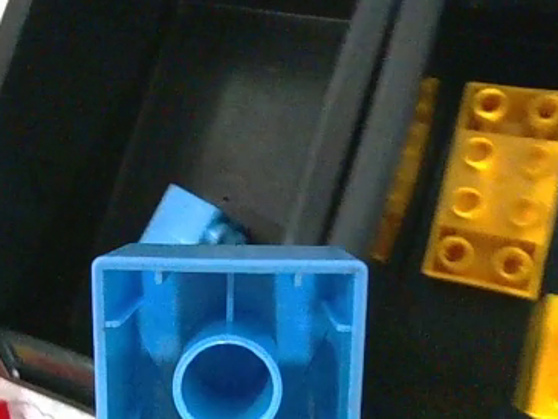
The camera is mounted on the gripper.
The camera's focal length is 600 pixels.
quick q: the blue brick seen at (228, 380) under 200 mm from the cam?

yes

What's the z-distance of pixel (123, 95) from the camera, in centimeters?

24.6 cm

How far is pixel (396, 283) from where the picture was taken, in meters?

0.202 m

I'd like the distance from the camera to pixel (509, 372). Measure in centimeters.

19.3 cm

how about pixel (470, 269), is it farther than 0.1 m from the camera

yes

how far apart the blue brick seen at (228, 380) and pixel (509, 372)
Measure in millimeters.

139 mm

